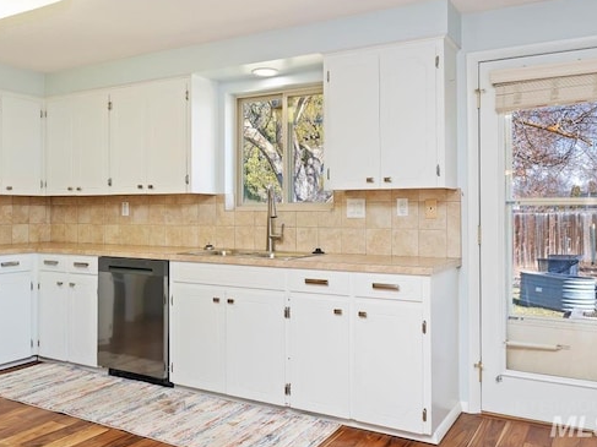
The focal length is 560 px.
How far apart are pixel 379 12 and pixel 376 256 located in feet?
4.76

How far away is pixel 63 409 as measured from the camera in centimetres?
329

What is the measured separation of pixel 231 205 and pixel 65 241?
1.75 m

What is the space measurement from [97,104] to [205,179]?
1125 mm

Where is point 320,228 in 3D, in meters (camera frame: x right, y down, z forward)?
(0.15, 0.03, 3.82)

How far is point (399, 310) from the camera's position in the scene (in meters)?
2.94

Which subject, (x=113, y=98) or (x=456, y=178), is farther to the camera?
(x=113, y=98)

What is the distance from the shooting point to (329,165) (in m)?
3.45

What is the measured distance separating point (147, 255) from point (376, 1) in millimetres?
2137

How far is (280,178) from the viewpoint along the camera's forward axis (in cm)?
410

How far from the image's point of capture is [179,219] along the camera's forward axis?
4.39 meters

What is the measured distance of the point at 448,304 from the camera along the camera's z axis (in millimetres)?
3208

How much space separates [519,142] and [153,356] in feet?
8.73

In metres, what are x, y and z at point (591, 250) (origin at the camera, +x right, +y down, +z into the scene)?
(1.60, 0.15, 3.17)

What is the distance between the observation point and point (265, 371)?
3.31 metres

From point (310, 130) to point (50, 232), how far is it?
8.90ft

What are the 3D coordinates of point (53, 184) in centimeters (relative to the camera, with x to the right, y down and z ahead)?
(-206, -33, 460)

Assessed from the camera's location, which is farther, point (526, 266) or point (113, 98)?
point (113, 98)

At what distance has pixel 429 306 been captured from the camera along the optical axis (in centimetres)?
287

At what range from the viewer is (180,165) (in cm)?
399

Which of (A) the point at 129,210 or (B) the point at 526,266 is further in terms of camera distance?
(A) the point at 129,210
